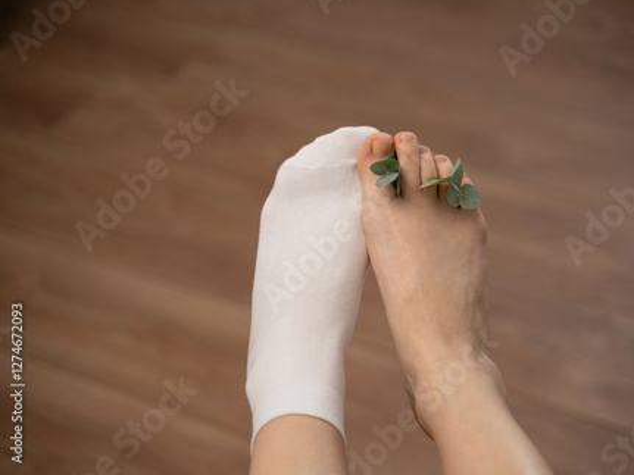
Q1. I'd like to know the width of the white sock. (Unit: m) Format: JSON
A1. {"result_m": 0.074}

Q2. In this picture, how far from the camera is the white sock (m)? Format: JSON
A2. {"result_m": 0.814}

